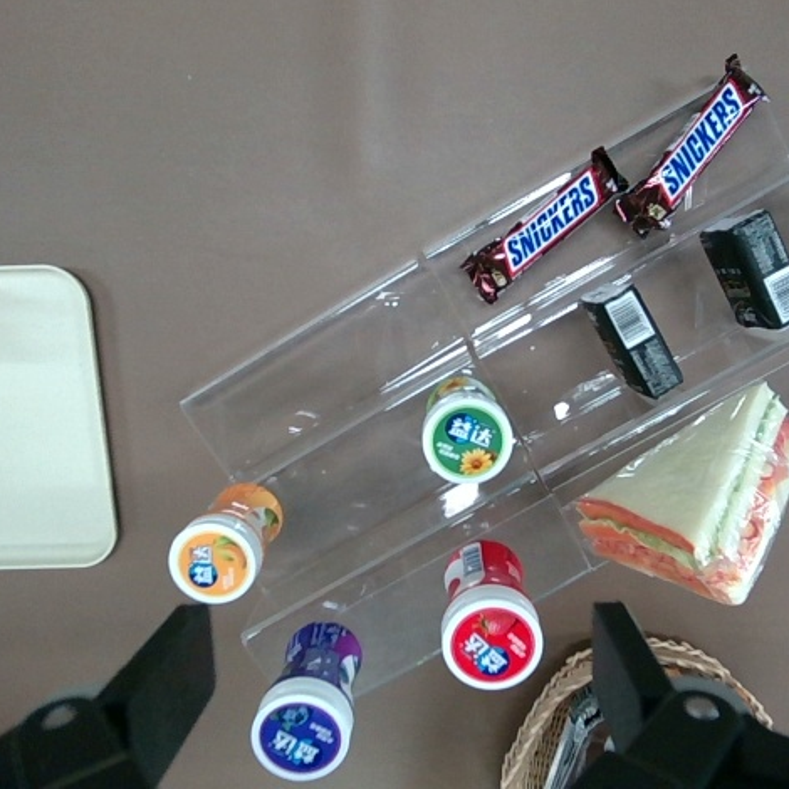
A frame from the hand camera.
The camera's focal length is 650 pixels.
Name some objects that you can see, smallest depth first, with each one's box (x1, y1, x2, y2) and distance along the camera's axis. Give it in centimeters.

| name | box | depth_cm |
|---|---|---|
| white bottle red cap | [442, 541, 544, 690] | 34.6 |
| white bottle purple cap | [252, 623, 363, 781] | 35.1 |
| white bottle green label | [431, 405, 509, 480] | 39.4 |
| small black box | [581, 282, 683, 398] | 40.8 |
| chocolate bar | [614, 54, 765, 237] | 49.4 |
| chocolate bar | [462, 148, 628, 304] | 50.2 |
| wicker basket | [500, 636, 772, 789] | 56.1 |

